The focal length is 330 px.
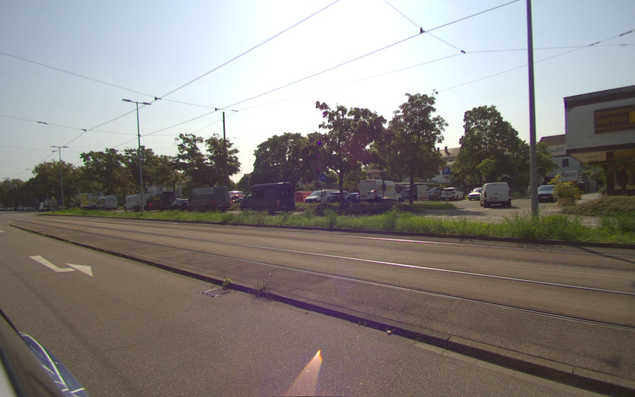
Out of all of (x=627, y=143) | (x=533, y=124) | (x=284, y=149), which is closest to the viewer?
(x=533, y=124)

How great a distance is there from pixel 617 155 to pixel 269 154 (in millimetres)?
58079

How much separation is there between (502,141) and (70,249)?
165ft

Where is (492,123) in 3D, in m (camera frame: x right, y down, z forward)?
(26.35, -10.49, 48.36)

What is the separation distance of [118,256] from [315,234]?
6.66 metres

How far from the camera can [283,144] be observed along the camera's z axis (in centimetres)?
6355

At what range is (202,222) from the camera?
2019 centimetres

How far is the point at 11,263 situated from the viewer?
969 cm

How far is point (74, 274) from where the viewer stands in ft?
25.4

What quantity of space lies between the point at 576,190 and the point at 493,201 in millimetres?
4712

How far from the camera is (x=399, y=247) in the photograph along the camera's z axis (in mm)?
9233

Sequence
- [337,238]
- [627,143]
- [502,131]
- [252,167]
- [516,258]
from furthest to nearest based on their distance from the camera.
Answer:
[252,167] > [502,131] > [627,143] > [337,238] > [516,258]

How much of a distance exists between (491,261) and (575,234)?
10.5ft

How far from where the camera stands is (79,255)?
11.1 meters

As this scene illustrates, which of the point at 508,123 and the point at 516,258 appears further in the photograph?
the point at 508,123

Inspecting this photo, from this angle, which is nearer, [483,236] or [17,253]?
[483,236]

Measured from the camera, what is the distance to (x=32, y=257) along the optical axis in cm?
1078

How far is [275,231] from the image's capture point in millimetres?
14906

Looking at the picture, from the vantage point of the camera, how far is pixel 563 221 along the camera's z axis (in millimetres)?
9169

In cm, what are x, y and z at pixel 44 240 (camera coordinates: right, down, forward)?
(-1371, 214, 1689)

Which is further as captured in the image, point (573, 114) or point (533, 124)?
point (573, 114)

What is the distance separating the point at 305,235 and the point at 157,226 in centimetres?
1355

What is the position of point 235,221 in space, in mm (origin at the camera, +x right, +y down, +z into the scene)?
(-4080, 1266, 17490)
